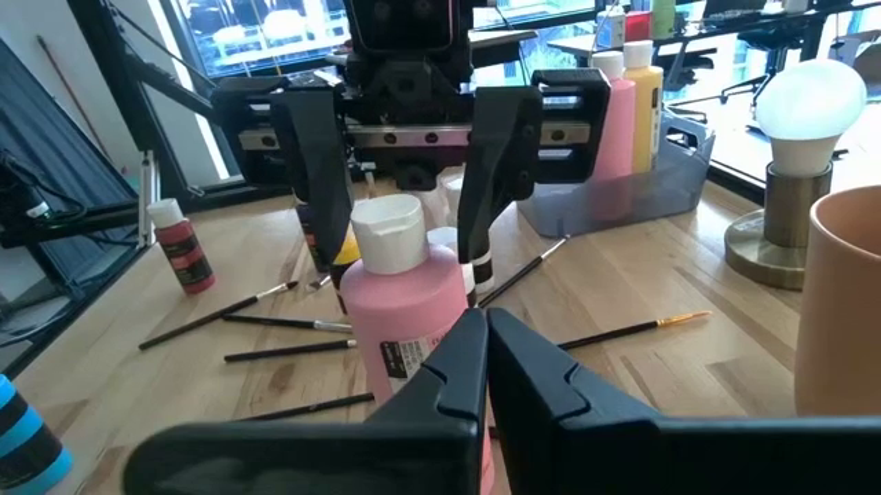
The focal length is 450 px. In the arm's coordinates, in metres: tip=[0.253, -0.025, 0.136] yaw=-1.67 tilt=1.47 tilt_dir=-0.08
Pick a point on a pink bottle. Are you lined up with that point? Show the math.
Pink bottle: pixel (406, 310)
Spot straight below the gripper: below the image
Gap right in the image ≈ -0.031 m
Gap up in the image ≈ 0.047 m
Image right, in the arm's axes = (cos(yaw), sin(yaw)) = (cos(-1.67), sin(-1.67)) = (-0.099, -0.995)
Image up, in the arm's axes = (-sin(yaw), cos(yaw)) = (0.995, -0.099)
Move = gap right · image right + gap up · image up = -0.031 · (-0.099, -0.995) + 0.047 · (0.995, -0.099) = (0.050, 0.026) m
Target = tip + move = (0.253, -0.025) + (0.050, 0.026) = (0.303, 0.001) m
Length of the move = √(0.050² + 0.026²) = 0.056 m
Lined up (within 0.02 m)? 0.056 ≥ 0.02, so no
